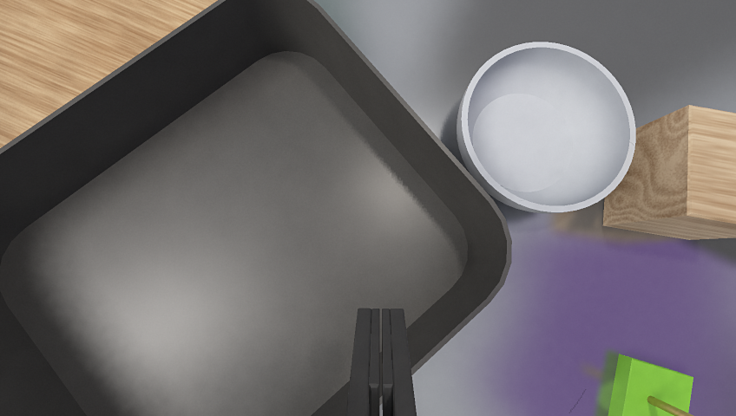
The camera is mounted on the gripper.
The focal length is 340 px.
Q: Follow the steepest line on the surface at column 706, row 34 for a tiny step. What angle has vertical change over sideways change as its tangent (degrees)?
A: Approx. 0°
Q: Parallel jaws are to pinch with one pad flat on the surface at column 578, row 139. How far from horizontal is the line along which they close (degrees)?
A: Approx. 49°
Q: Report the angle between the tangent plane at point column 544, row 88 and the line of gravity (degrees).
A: Approx. 45°
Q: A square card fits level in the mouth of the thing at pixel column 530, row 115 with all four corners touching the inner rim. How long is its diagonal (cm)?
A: Approx. 8.8 cm
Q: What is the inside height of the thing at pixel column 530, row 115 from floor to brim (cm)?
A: Approx. 2.8 cm
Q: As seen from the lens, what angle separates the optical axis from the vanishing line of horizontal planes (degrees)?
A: Approx. 82°
